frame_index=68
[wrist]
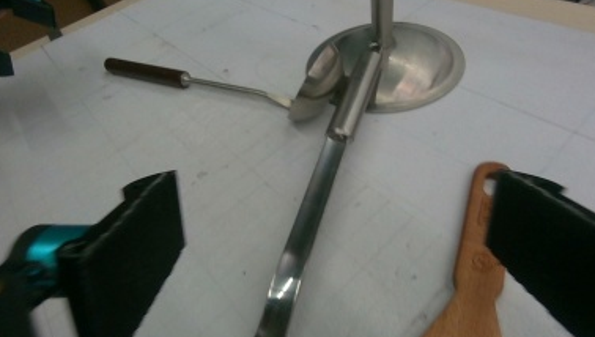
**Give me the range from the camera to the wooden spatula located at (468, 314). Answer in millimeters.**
Looks like 172 mm.

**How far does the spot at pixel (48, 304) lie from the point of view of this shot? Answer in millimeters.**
Approximately 225 mm.

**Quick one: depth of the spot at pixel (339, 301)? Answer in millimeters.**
That's 194 mm.

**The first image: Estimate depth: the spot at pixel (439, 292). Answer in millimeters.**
It's about 188 mm away.

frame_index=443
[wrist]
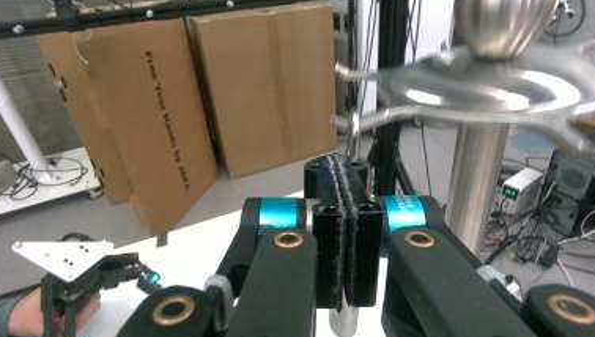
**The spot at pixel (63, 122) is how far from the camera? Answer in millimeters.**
Somewhere near 2643 mm.

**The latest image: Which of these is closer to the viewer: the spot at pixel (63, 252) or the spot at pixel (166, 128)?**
That's the spot at pixel (63, 252).

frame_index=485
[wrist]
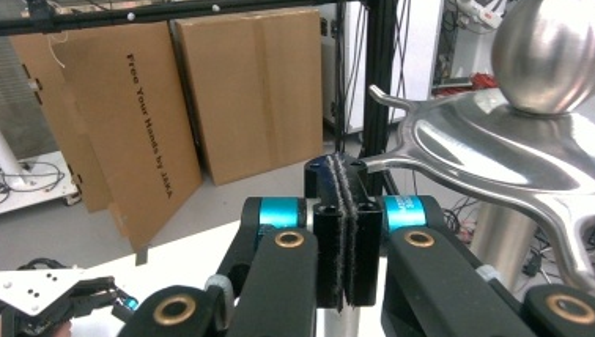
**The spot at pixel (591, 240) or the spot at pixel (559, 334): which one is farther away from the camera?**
The spot at pixel (591, 240), by depth.

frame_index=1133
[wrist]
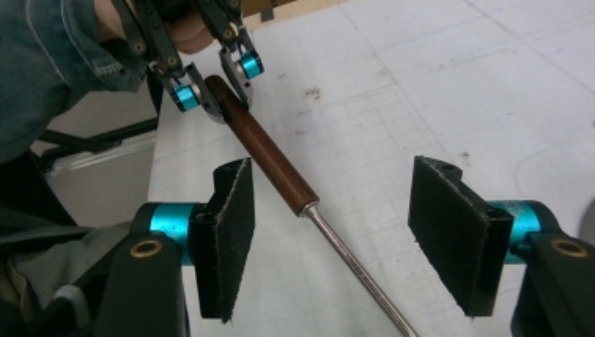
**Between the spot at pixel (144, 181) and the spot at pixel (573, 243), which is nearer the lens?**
The spot at pixel (573, 243).

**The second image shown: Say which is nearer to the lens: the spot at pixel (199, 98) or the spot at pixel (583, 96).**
The spot at pixel (583, 96) is in front.

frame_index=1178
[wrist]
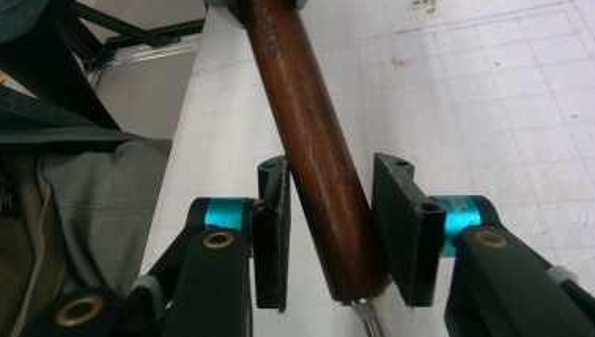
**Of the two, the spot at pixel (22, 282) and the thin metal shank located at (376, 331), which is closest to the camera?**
Going with the thin metal shank located at (376, 331).

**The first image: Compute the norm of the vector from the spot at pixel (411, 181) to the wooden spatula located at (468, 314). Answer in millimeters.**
They're about 93 mm apart.

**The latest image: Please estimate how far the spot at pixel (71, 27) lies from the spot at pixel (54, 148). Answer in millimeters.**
1267 mm or so.

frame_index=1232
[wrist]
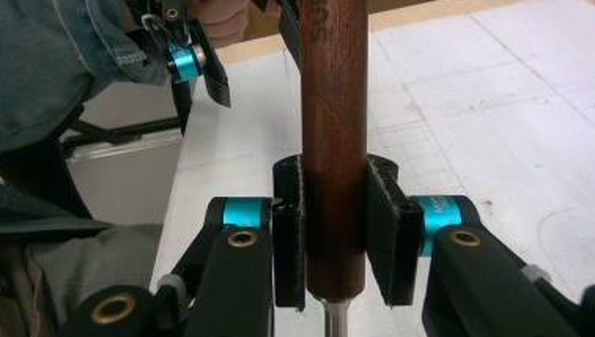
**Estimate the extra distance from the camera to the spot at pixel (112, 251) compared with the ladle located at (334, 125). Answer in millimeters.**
My estimate is 262 mm.

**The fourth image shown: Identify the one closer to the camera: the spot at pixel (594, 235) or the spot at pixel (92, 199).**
The spot at pixel (594, 235), by the look of it.

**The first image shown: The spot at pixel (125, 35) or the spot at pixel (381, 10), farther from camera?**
The more distant is the spot at pixel (125, 35).

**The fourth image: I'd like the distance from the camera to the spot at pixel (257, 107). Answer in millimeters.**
About 351 mm.

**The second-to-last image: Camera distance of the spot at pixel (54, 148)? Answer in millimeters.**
It's roughly 363 mm from the lens.

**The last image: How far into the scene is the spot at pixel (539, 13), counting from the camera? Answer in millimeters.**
Estimated at 425 mm.

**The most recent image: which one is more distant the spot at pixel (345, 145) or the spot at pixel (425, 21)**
The spot at pixel (425, 21).

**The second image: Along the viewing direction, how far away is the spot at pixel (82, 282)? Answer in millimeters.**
The spot at pixel (82, 282) sits about 407 mm away.

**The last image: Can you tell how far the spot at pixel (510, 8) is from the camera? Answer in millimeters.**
Estimated at 446 mm.

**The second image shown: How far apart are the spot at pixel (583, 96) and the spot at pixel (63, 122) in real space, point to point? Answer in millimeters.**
roughly 3192 mm

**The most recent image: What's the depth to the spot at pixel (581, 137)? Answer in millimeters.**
Depth: 278 mm.

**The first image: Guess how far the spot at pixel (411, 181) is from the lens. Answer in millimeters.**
I'd say 238 mm.

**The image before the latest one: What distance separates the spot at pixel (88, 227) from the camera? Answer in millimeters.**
Around 279 mm.

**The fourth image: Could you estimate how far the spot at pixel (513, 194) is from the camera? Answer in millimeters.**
It's 223 mm away.

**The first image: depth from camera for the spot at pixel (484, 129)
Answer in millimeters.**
257 mm, roughly.

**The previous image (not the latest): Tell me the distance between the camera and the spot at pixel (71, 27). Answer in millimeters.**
1331 mm or so.

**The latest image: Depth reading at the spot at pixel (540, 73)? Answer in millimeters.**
Its depth is about 343 mm.

